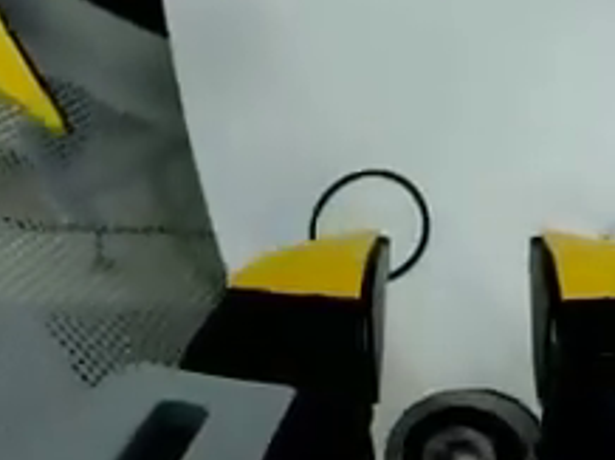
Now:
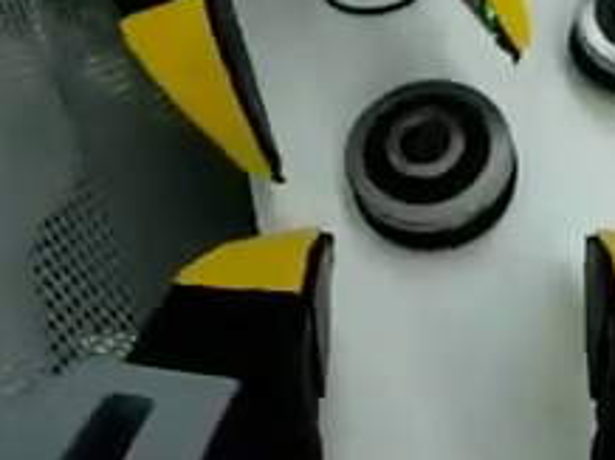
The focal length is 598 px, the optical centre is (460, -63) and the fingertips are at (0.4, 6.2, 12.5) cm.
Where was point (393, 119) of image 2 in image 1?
[426, 435]
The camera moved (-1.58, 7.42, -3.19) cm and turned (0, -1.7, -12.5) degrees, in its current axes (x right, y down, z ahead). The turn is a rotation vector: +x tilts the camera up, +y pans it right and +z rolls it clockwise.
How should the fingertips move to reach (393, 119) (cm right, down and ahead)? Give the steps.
Match in image 1: (426, 435)
Lens distortion: too large to triangulate
Depth by eye ≈ 14.7 cm
Right of the camera = (x − centre x) × depth ÷ focal length = (393 − 460) × 14.7 ÷ 598 = -1.6 cm
Down from the camera = (y − centre y) × depth ÷ focal length = (119 − (-63)) × 14.7 ÷ 598 = 4.5 cm
Offset = (right, down, depth) − fingertips = (-1.6, 4.5, 14.7) − (0.4, 6.2, 12.5) = (-2.0, -1.7, 2.2) cm
Between the fingers? no
